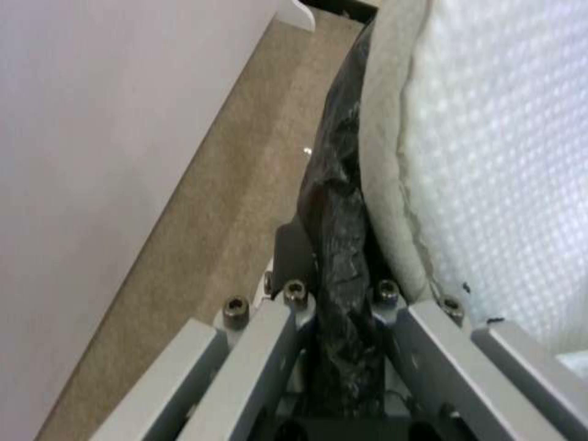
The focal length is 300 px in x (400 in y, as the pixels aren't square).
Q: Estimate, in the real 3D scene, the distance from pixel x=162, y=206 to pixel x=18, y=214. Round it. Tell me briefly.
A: Between pixel x=162, y=206 and pixel x=18, y=214, the distance is 0.28 metres.
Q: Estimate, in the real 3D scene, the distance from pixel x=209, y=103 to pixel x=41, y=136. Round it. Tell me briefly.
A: Between pixel x=209, y=103 and pixel x=41, y=136, the distance is 0.40 metres.
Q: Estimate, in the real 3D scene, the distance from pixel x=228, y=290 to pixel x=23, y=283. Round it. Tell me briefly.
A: Between pixel x=228, y=290 and pixel x=23, y=283, the distance is 0.29 metres.
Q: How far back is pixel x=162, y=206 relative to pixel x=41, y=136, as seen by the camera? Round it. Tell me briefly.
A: The range offset of pixel x=162, y=206 beyond pixel x=41, y=136 is 0.27 metres.
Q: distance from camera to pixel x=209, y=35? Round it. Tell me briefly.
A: The distance between the lens and pixel x=209, y=35 is 0.64 metres.
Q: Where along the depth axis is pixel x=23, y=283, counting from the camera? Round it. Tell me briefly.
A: Pixel x=23, y=283 appears at a camera distance of 0.36 metres.
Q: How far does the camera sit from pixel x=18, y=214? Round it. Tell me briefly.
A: The z-distance from the camera to pixel x=18, y=214 is 0.33 metres.
